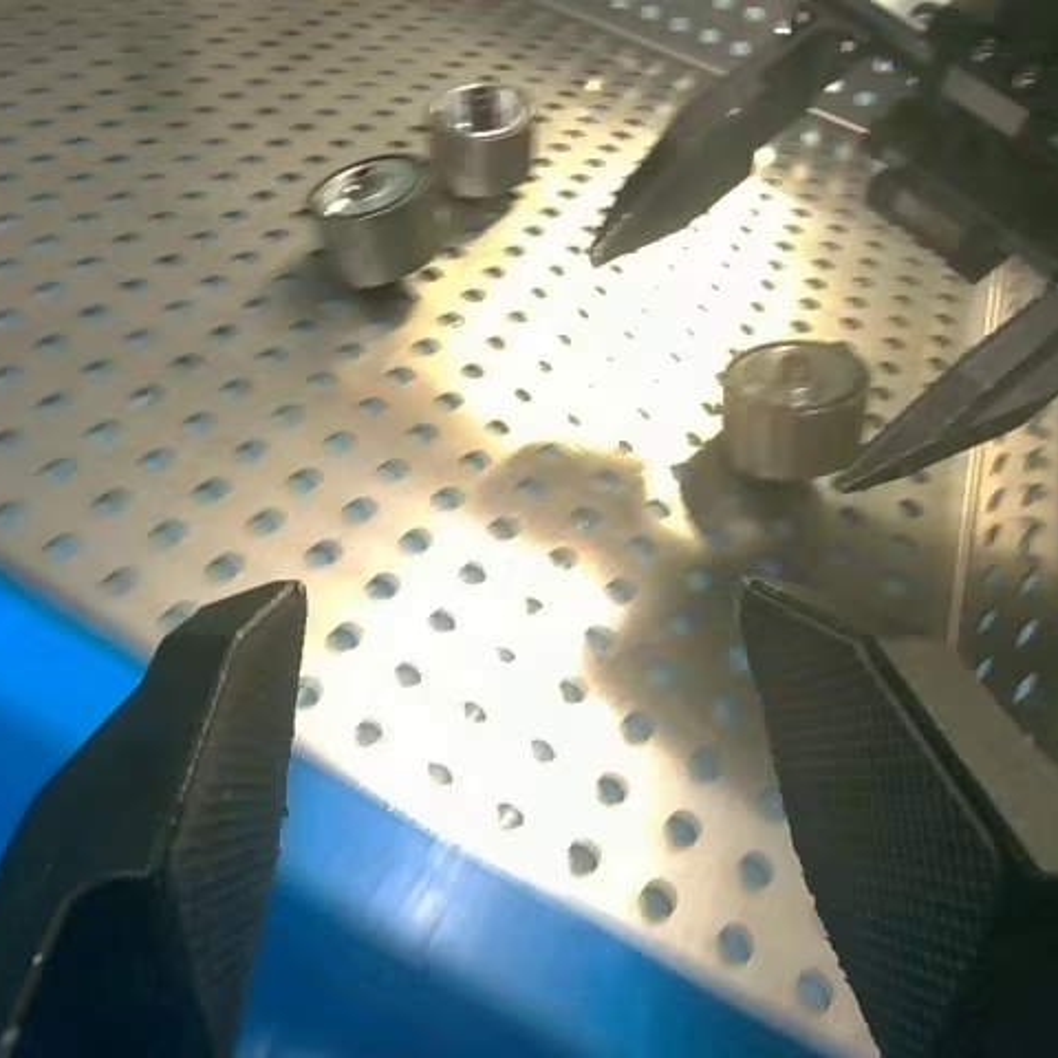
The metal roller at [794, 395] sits 210 mm from the camera.
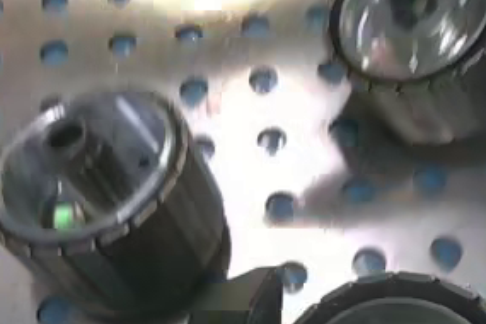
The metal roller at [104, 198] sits 107 mm from the camera.
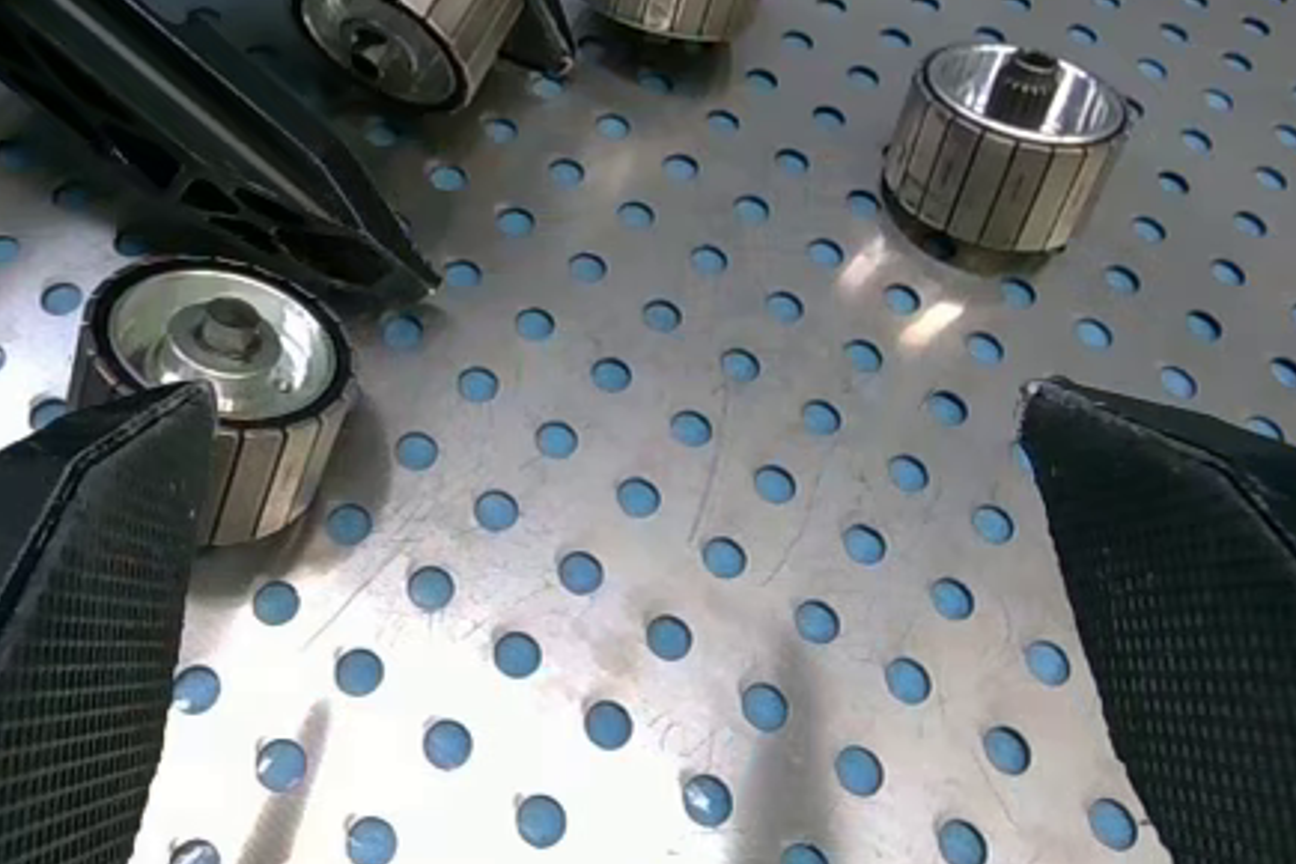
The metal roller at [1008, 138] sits 191 mm from the camera.
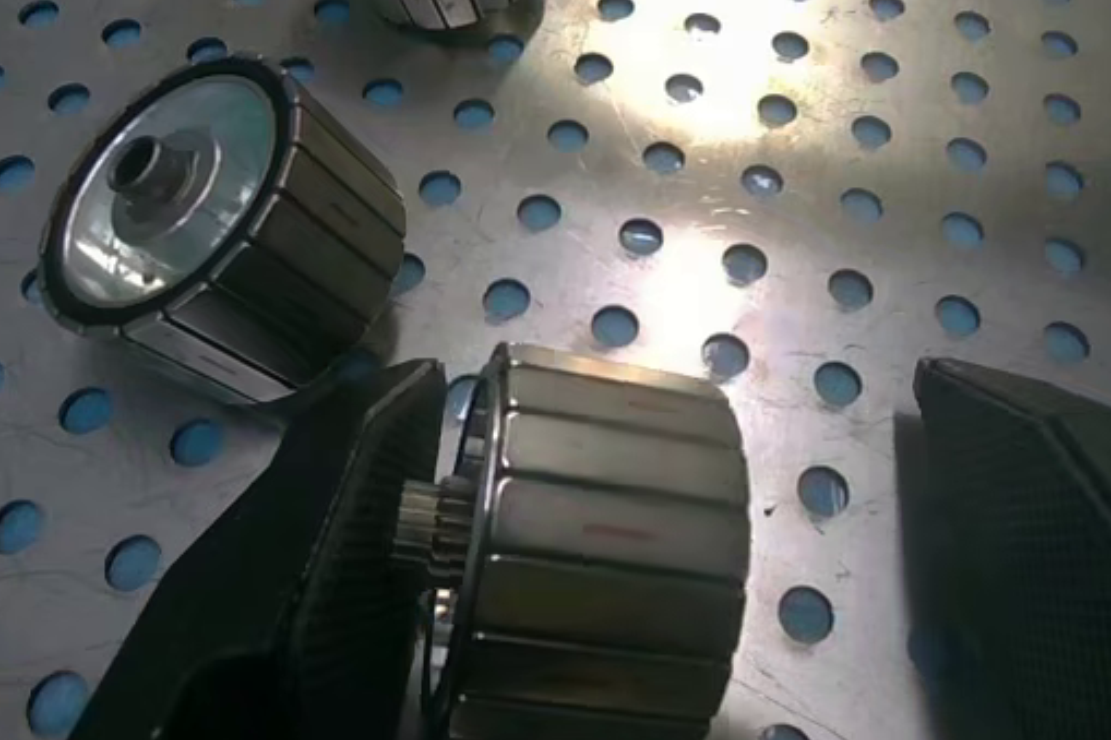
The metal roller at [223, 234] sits 90 mm from the camera.
